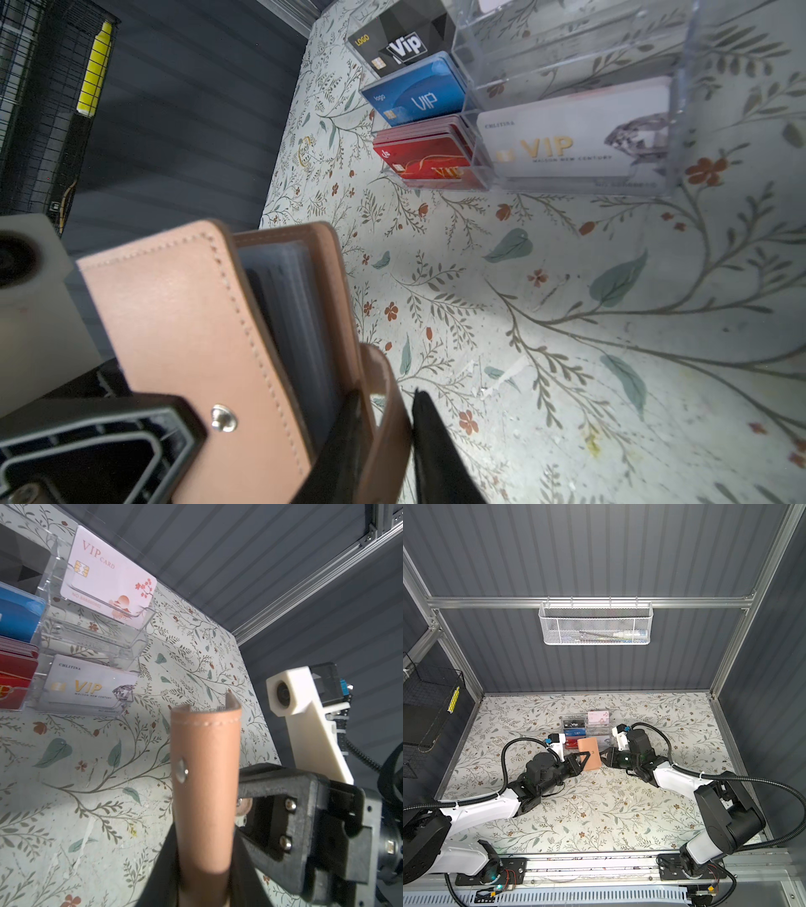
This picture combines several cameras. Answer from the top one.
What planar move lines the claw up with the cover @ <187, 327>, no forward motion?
Shift it 5.3 cm left and 3.5 cm up.

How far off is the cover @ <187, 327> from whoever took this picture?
Estimated at 7.6 cm.

